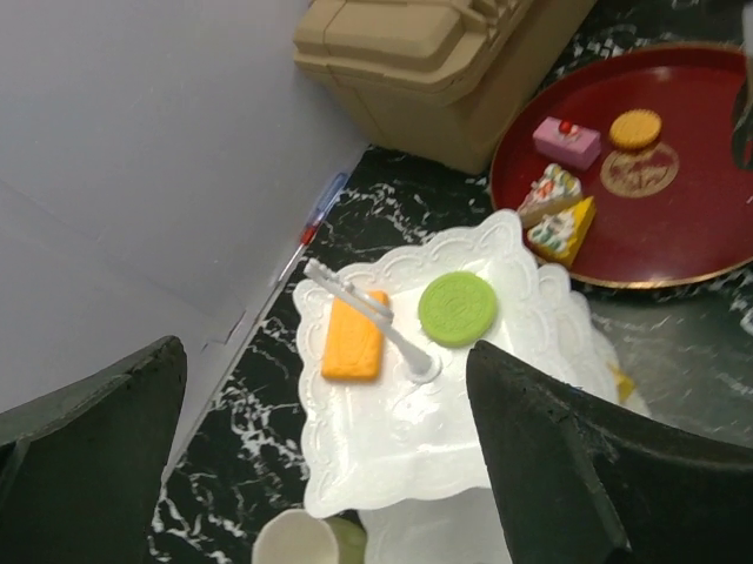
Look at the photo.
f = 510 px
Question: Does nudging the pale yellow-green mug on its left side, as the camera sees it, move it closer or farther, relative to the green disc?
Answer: closer

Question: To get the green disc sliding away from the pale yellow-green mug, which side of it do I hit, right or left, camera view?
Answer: left

